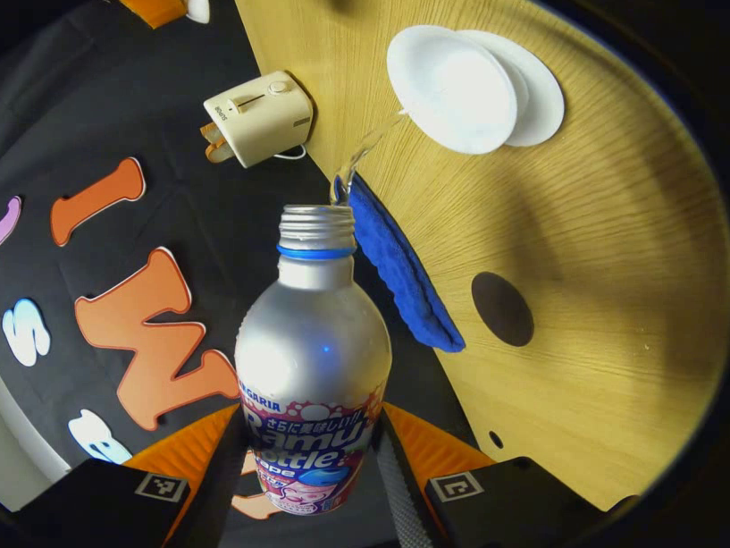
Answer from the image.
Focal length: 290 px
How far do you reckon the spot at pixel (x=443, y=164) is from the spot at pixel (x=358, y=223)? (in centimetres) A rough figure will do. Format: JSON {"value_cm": 27}
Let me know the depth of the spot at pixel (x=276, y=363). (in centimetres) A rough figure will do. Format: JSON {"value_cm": 8}
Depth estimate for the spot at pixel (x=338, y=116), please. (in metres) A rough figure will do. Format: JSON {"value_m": 0.36}
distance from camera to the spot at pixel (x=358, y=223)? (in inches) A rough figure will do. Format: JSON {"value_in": 20}
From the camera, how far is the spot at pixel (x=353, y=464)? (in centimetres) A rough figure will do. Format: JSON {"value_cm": 10}
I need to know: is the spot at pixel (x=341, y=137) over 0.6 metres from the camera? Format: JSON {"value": false}
